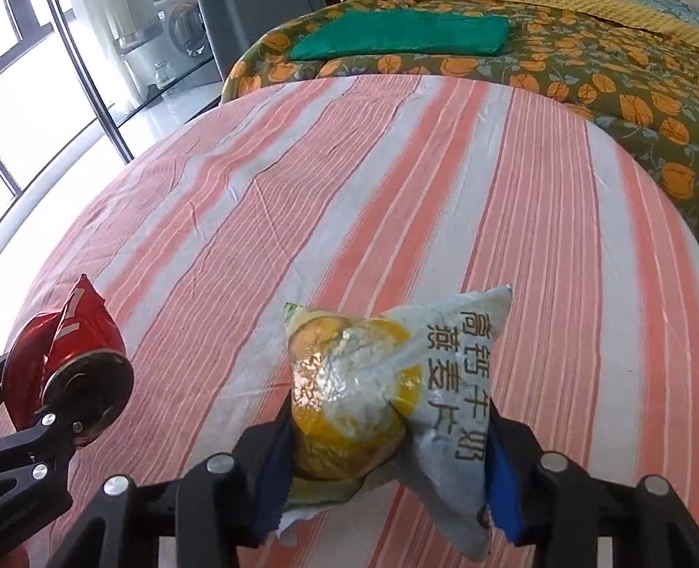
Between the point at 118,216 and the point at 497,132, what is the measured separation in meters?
0.40

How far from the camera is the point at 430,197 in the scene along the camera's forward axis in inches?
10.08

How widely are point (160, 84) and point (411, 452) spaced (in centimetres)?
311.9

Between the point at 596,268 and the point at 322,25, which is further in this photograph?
the point at 322,25

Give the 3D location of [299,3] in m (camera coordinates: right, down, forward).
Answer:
(-0.295, -1.448, 1.469)

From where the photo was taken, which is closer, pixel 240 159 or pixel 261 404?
pixel 261 404

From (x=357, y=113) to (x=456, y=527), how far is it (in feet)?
1.22

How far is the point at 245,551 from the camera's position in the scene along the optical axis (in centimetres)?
13.4

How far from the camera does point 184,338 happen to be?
22.1 centimetres

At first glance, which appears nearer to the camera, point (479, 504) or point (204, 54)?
point (479, 504)

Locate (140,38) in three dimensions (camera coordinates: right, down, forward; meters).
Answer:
(-1.622, -1.863, 1.952)

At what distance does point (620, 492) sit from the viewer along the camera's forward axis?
57 millimetres

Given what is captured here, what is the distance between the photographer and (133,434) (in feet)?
0.60

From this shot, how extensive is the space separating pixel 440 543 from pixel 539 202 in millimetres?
227

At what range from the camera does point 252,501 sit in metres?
0.07

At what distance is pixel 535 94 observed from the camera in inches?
13.27

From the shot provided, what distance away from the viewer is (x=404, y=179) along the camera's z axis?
0.28 m

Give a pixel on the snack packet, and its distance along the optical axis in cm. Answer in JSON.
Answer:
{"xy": [383, 405], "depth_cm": 8.5}
